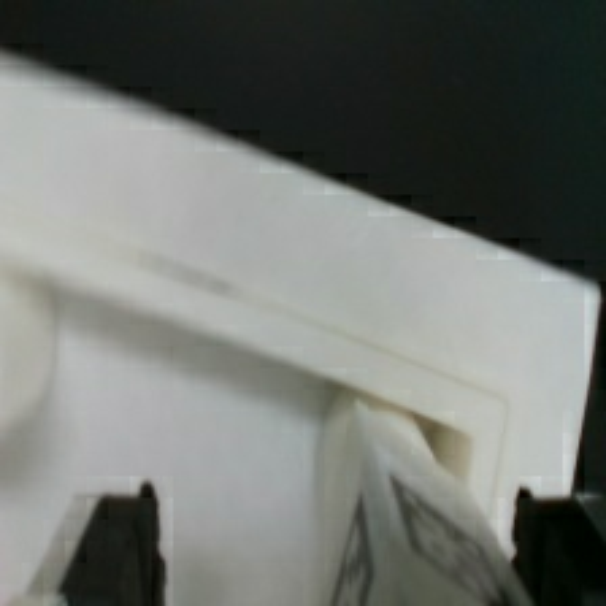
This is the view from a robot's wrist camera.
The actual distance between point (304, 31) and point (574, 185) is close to 8.8 cm.
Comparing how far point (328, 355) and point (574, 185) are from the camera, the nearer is point (328, 355).
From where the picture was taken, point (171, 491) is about 13.4 cm away.
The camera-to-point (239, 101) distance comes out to 12.8 cm.
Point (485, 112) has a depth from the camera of 13.1 cm.
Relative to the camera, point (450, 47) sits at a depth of 12.9 cm.
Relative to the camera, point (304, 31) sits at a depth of 12.7 cm.
